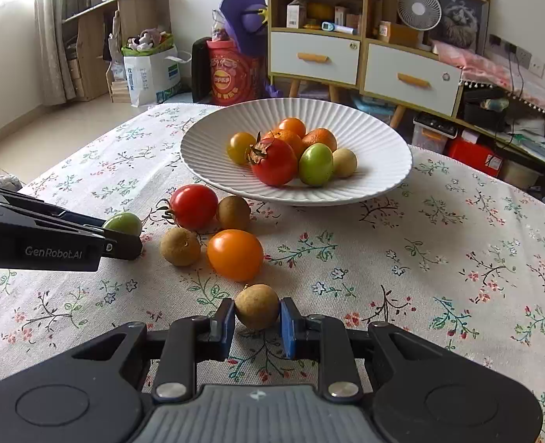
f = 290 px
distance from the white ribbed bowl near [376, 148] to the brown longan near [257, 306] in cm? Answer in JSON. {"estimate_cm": 20.9}
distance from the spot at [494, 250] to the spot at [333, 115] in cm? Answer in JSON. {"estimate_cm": 22.5}
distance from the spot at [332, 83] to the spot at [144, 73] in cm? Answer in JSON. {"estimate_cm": 97.6}
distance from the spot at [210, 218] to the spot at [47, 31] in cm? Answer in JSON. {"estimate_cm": 226.7}
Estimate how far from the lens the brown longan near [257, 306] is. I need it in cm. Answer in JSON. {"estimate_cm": 13.2}
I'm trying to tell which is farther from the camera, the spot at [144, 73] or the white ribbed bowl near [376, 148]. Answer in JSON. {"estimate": "spot at [144, 73]"}
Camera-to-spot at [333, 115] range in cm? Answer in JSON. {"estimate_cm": 31.6}
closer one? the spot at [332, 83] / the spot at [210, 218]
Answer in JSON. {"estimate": "spot at [210, 218]"}
